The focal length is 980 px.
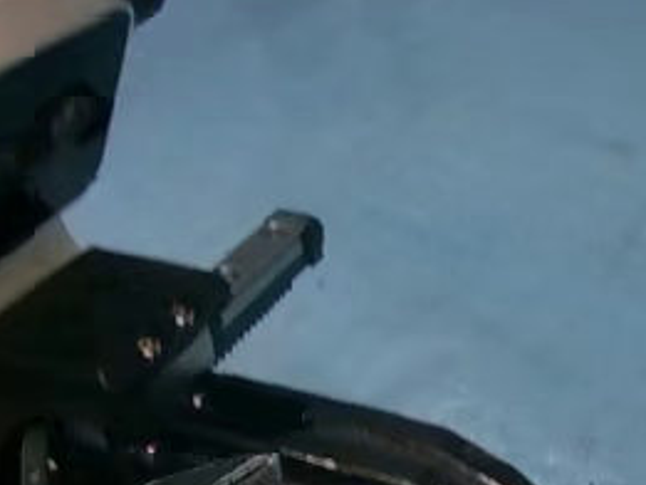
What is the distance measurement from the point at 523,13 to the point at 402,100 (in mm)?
86

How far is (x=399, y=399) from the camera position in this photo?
259 mm

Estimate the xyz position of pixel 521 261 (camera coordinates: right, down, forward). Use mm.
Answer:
(60, 5, 294)

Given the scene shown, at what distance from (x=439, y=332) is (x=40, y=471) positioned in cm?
13.6

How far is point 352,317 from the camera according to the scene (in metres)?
0.296

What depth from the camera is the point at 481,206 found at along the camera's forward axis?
32.6 centimetres

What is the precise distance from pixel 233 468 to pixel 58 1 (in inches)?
3.34

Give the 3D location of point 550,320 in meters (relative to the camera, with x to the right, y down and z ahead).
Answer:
(0.063, 0.021, 0.267)

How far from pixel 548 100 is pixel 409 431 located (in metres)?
0.240

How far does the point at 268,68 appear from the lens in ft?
1.642

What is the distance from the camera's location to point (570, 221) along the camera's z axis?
30.3 centimetres

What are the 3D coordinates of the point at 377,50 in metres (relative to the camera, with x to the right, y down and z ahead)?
(0.027, -0.089, 0.474)

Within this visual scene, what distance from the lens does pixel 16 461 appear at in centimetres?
17.1

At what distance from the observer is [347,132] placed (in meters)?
0.408

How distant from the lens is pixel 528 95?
38.6 centimetres

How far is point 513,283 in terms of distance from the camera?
0.286 metres

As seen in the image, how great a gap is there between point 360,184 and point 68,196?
20.2 cm

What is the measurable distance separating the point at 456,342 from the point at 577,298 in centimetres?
3.7
